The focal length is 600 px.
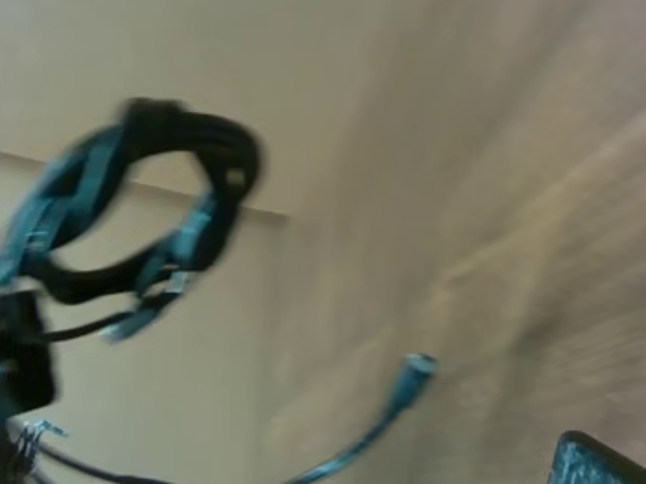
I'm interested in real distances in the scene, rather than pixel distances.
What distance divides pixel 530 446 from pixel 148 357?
82.1 centimetres

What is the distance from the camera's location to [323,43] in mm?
744

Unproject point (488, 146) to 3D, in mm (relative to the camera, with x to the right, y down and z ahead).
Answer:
(111, -65, 408)

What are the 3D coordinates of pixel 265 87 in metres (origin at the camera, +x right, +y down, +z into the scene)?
(-0.080, -0.214, 0.823)

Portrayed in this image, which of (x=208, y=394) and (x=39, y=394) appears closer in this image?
(x=39, y=394)

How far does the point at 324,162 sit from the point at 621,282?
66.5 cm

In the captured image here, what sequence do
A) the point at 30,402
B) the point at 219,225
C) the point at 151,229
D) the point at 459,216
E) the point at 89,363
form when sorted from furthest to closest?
the point at 151,229 → the point at 89,363 → the point at 459,216 → the point at 30,402 → the point at 219,225

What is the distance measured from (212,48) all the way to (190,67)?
5.1 cm

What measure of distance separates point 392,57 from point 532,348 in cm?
43.2

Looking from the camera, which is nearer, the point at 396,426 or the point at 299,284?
the point at 396,426

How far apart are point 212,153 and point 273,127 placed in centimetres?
69.1

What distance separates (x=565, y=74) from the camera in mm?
335

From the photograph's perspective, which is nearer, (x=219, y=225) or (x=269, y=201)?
(x=219, y=225)

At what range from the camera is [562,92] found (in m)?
0.336

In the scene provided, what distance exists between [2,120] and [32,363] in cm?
75.4

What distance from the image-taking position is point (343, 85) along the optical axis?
2.647 feet

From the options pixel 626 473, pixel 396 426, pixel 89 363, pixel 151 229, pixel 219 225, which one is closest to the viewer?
pixel 626 473

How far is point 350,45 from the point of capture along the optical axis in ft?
2.439

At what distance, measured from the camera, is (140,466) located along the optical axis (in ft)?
3.112

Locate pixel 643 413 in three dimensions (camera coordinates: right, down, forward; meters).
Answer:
(0.127, 0.068, 0.242)

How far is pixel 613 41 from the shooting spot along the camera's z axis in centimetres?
30.0

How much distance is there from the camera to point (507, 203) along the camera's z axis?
0.371m

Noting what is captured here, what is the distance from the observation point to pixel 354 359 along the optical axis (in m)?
0.599
